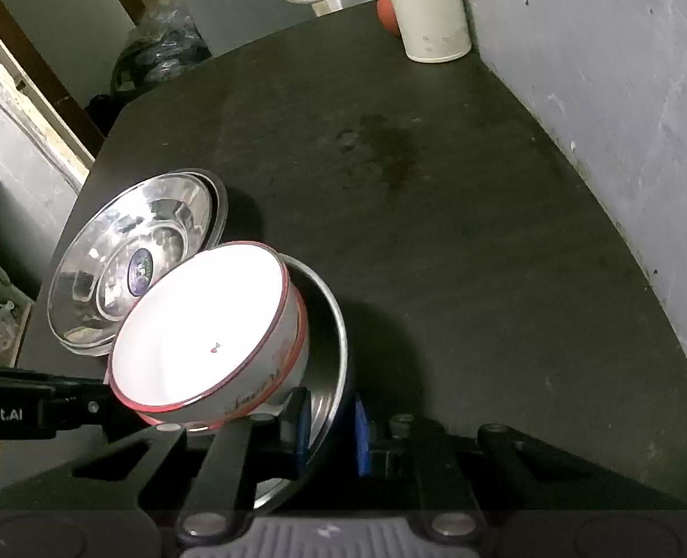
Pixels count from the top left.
the grey marbled wall at column 639, row 74 distance from lens: 13 cm
depth at the small steel plate at column 328, row 342: 14 cm
the black table at column 439, row 188 z-depth: 26 cm
